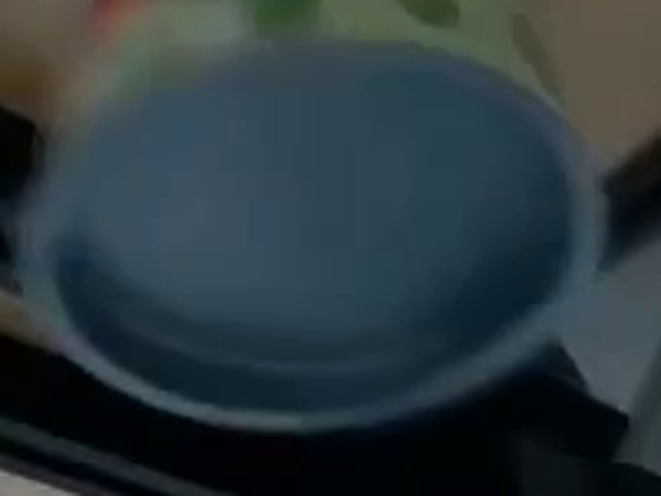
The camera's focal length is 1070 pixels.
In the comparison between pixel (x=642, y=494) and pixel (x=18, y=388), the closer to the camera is pixel (x=642, y=494).
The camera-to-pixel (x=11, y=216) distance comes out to 201 mm.
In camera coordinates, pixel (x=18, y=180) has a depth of 198 mm.
